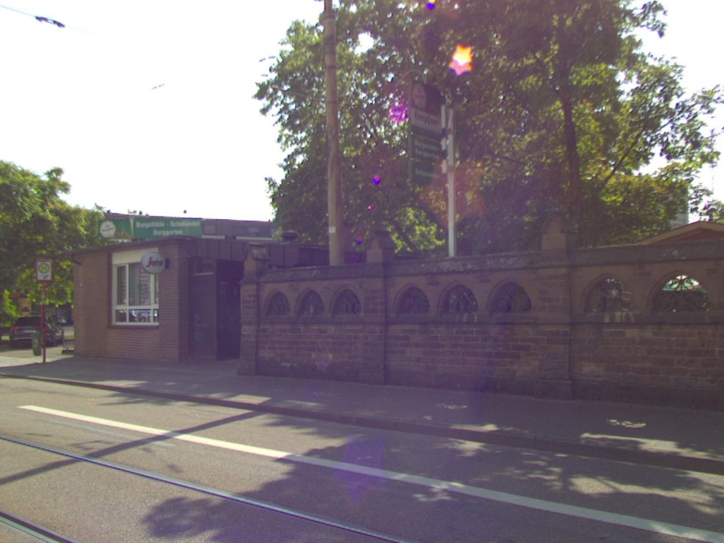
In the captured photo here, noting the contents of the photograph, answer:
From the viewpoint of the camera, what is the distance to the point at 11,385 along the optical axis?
14889mm

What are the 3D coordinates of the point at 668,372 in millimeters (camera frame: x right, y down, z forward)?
(4249, 1375, 9537)

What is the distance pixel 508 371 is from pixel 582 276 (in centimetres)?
186

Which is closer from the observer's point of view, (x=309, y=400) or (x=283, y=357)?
(x=309, y=400)

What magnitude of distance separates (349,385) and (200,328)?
698cm

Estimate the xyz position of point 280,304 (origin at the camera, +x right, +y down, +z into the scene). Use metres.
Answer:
(-1.77, 0.70, 14.54)

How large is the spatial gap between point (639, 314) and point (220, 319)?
1135cm

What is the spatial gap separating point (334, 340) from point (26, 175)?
2378cm

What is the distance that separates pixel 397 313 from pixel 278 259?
4733 mm

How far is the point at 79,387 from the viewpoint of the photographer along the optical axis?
14.4m

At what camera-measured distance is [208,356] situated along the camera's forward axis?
709 inches

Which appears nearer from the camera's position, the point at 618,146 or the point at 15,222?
the point at 618,146

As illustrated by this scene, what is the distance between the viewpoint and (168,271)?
61.2 feet

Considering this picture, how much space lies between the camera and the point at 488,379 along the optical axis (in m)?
11.2

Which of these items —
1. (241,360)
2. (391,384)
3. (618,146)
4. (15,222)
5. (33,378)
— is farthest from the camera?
(15,222)

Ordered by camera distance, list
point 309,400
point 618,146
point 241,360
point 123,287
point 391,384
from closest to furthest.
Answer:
point 309,400, point 391,384, point 618,146, point 241,360, point 123,287

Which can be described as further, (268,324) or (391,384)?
(268,324)

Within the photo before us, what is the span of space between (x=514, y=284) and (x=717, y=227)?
3228 mm

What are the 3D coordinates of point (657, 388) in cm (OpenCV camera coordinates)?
(411, 159, 955)

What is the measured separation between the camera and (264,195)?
3256 cm

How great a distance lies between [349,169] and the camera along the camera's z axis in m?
29.6

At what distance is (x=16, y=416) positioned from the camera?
999cm

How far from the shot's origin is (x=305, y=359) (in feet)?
45.4
